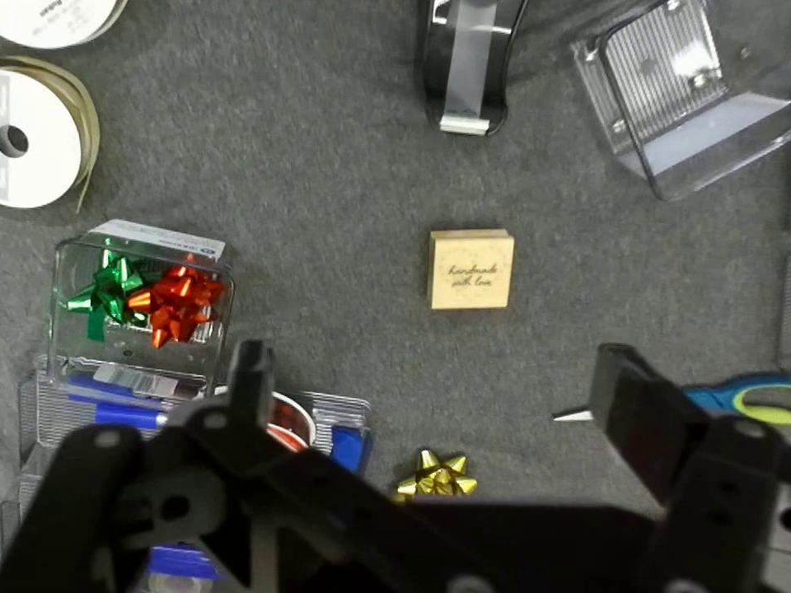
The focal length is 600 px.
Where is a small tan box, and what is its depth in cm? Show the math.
Pixel: (470, 271)
Opposite edges: (428, 269), (512, 269)
Apparent size = 512 - 428 = 84 px
Physical size ≈ 5.6 cm
Depth = focal length * physical size / apparent size = 600 * 5.6 / 84 = 40.0 cm
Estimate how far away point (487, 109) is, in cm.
32.5
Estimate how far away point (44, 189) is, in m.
0.380
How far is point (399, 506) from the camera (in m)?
0.086
